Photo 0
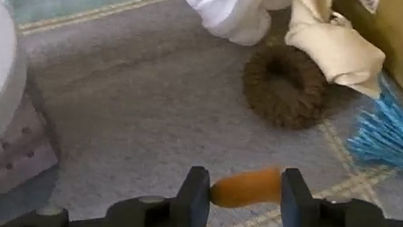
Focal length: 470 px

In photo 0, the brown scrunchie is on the right.
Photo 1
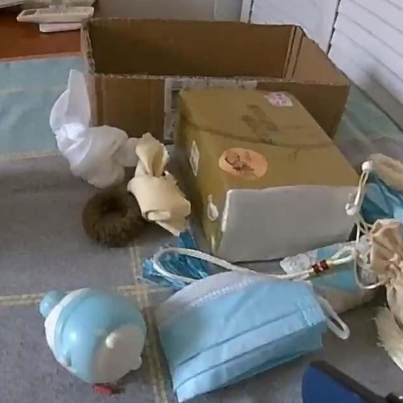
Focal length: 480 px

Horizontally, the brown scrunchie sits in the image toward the left.
